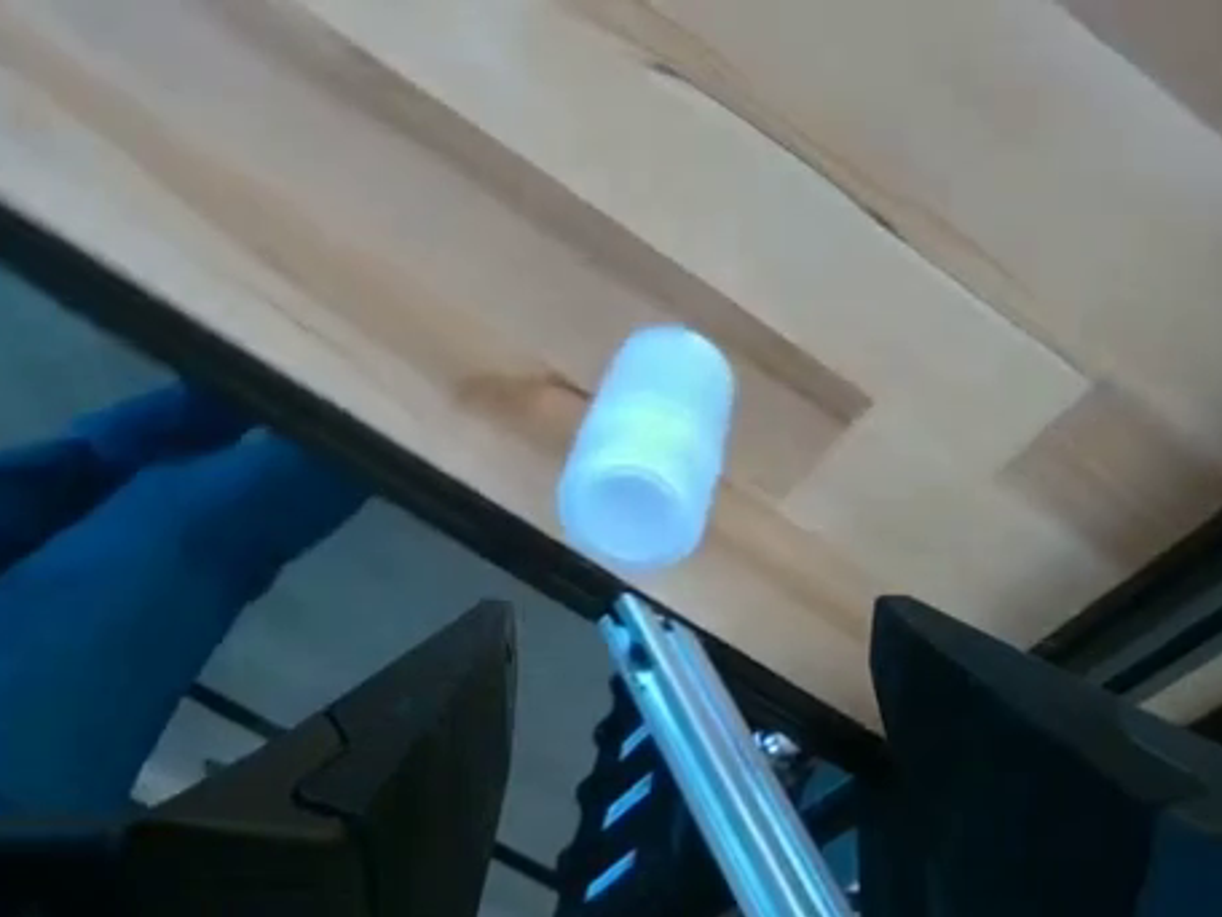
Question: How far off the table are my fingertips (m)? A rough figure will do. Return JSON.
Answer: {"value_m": 0.12}

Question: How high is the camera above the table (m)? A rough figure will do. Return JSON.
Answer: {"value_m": 0.20}

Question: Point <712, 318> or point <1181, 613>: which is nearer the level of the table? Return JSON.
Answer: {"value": "point <712, 318>"}

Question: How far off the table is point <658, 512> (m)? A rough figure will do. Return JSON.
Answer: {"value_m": 0.06}

